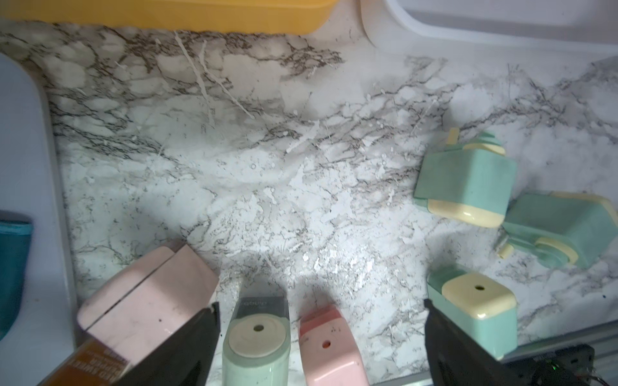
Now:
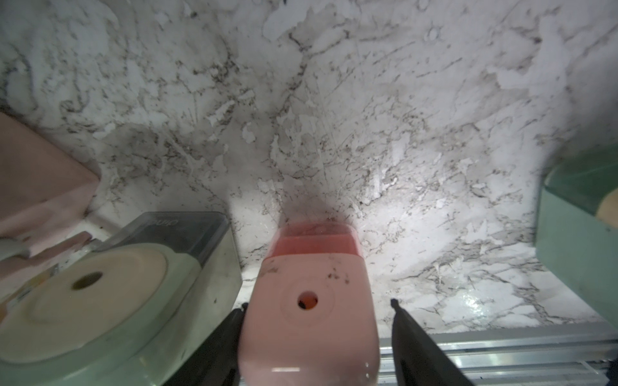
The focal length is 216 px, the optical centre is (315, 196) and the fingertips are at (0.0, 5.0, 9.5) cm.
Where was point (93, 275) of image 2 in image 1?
[257, 326]
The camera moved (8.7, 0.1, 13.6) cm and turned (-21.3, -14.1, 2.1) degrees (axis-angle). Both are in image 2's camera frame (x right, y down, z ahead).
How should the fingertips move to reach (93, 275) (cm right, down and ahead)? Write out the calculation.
Same point in image 1: (257, 326)
Lens distortion: small
Corrected for the turn = (257, 326) rotated by (21.3, 14.1, -2.1) degrees = (319, 231)
Shift in x = 319 − 93 = 226 px
Pixels from centre = 319 − 315 = 4 px
Depth = (focal length × move right − pixels from centre × move ahead) / shift = (216 × 8.7 − 4 × 13.6) / 226 = (1879.2 − 54.4) / 226 = 1824.8 / 226 = 8.1 cm
Right of the camera ≈ -8.4 cm
Down from the camera ≈ 2.8 cm
Offset = (right, down, depth) − fingertips = (-8.4, 2.8, 8.1) − (0.0, 5.0, 9.5) = (-8.4, -2.2, -1.4) cm
Would closing now pinch that exact spot? no
